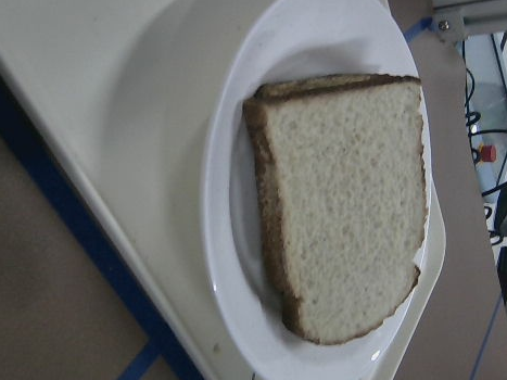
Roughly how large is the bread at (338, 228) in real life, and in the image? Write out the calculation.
Real size ≈ 13.8 cm
Edges: (330, 76), (345, 340)
Apparent size = sqrt((345 - 330)^2 + (340 - 76)^2) = 264 px
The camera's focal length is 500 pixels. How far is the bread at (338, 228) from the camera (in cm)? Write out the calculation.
Distance = focal length * real size / apparent size = 500 * 13.8 / 264 = 26.1 cm
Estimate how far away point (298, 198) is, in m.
0.235
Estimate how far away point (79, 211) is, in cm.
19.5
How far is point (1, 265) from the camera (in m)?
0.174
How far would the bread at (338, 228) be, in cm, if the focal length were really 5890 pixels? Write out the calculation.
Distance = focal length * real size / apparent size = 5890 * 13.8 / 264 = 307.9 cm
